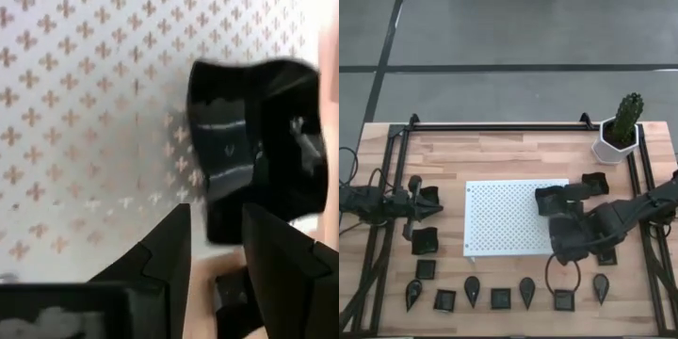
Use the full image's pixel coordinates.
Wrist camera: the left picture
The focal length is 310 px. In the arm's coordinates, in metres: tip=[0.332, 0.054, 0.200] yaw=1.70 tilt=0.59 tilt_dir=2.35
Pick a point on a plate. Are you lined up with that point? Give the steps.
Plate: at (260, 146)
Where the gripper would land: (160, 201)
Error right in the image ≈ 0.049 m
Error up in the image ≈ 0.029 m
Image right, in the arm's axes = (cos(yaw), sin(yaw)) = (cos(1.70), sin(1.70)) = (-0.129, 0.992)
Image up, in the arm's axes = (-sin(yaw), cos(yaw)) = (-0.992, -0.129)
Move = error right × image right + error up × image up = 0.049 × (-0.129, 0.992) + 0.029 × (-0.992, -0.129) = (-0.035, 0.045) m
Goal = tip + move = (0.332, 0.054) + (-0.035, 0.045) = (0.297, 0.099) m
Distance to move = √((-0.035)² + 0.045²) = 0.057 m
Lined up (within 0.02 m)? 0.057 ≥ 0.02, so no
